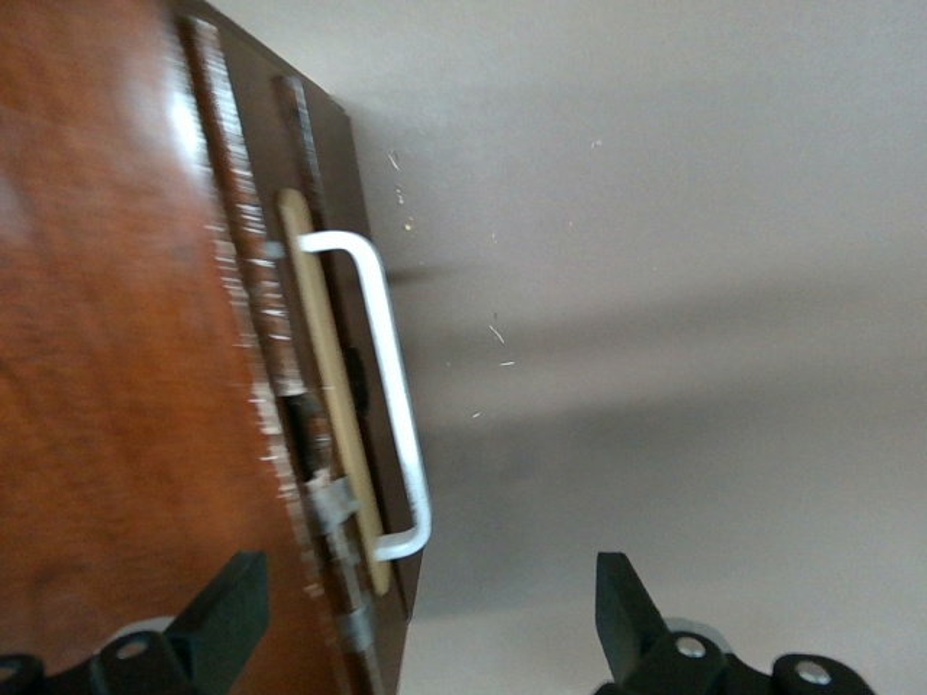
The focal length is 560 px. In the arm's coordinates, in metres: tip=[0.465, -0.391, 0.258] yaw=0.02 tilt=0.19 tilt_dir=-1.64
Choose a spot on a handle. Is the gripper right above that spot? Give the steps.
Handle: pixel (394, 546)
Where the gripper would land: (459, 336)
Error right in the image ≈ -0.028 m
Error up in the image ≈ -0.062 m
Image right, in the arm's axes = (cos(yaw), sin(yaw)) = (cos(0.02), sin(0.02)) = (1.000, 0.020)
Image up, in the arm's axes = (-sin(yaw), cos(yaw)) = (-0.020, 1.000)
Move = error right × image right + error up × image up = -0.028 × (1.000, 0.020) + (-0.062) × (-0.020, 1.000) = (-0.027, -0.063) m
New position = tip + move = (0.465, -0.391) + (-0.027, -0.063) = (0.438, -0.454) m
Length of the move = √((-0.027)² + (-0.063)²) = 0.069 m
Lined up (within 0.02 m)? 0.069 ≥ 0.02, so no
